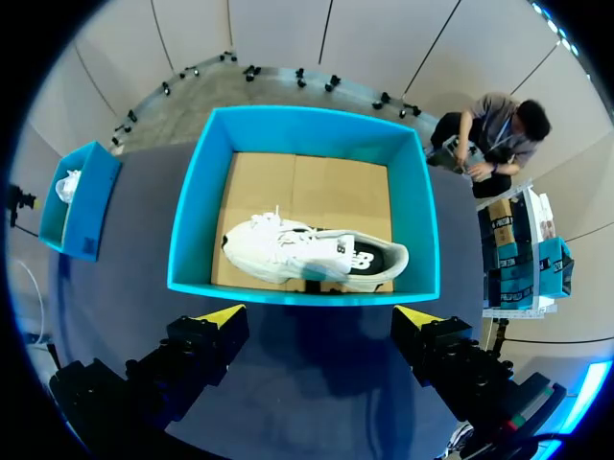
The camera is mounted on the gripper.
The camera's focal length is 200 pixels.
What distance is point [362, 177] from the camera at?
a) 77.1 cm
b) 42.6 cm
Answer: b)
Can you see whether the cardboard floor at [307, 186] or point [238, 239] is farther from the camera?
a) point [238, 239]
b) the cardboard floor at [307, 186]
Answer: b)
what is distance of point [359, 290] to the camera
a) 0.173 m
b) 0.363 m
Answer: b)
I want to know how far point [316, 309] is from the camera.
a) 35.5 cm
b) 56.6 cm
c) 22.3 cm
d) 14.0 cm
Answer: a)
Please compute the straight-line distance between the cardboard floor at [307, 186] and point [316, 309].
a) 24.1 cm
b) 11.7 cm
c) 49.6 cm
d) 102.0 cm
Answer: a)
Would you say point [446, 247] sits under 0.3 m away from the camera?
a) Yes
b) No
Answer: b)
